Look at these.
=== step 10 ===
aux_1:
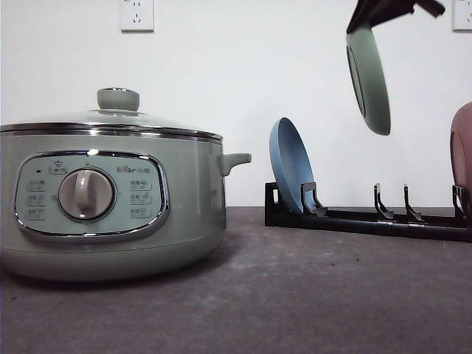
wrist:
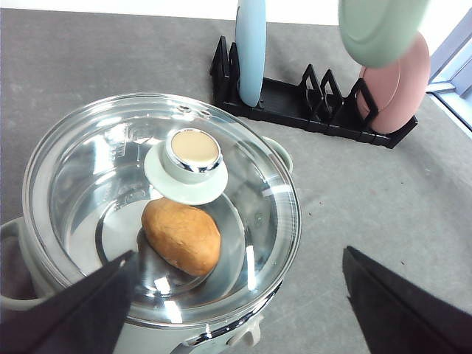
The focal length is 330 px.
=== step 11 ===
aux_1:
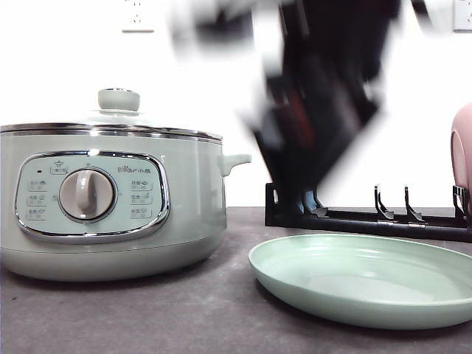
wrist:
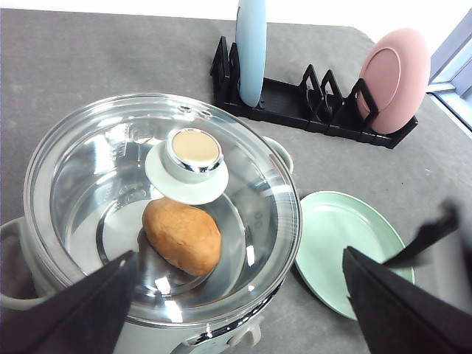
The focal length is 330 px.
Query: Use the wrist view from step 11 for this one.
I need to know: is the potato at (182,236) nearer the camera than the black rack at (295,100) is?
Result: Yes
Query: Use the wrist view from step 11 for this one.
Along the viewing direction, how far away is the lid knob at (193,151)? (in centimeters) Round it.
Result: 27
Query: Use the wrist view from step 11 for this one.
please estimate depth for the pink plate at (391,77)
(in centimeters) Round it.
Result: 63
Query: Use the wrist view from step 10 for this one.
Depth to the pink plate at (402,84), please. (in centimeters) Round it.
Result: 60
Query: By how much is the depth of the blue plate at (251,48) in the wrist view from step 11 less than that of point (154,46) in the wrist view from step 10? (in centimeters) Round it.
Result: 16
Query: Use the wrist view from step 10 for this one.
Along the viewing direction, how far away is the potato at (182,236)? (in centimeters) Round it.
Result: 33
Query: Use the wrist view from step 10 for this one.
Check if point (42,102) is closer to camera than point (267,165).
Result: No
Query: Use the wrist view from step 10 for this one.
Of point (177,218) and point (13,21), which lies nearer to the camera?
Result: point (177,218)
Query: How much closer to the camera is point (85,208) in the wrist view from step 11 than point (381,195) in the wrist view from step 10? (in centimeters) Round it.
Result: 27
